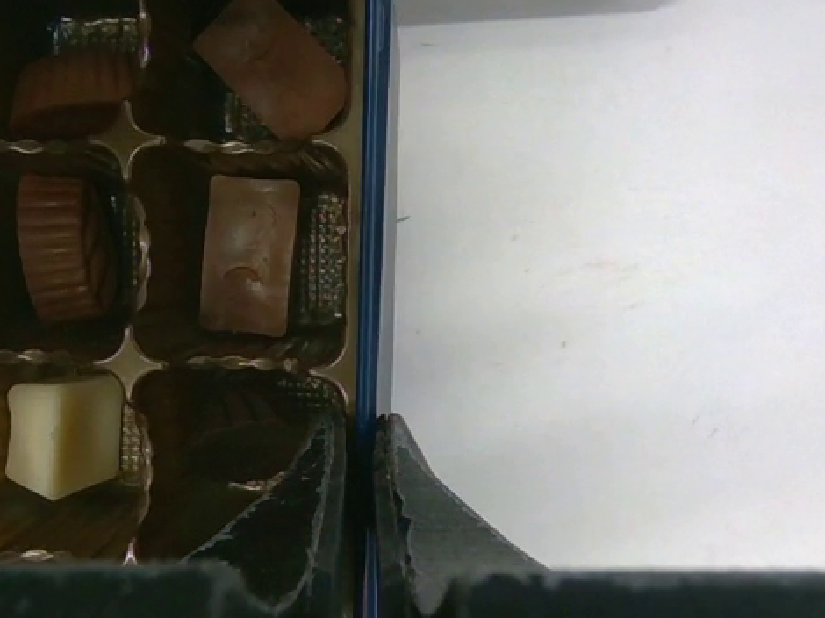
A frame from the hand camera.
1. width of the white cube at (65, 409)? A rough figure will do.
about 27 mm
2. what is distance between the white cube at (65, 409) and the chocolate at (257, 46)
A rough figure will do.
about 98 mm
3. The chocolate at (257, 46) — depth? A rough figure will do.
about 177 mm
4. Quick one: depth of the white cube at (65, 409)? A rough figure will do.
about 184 mm
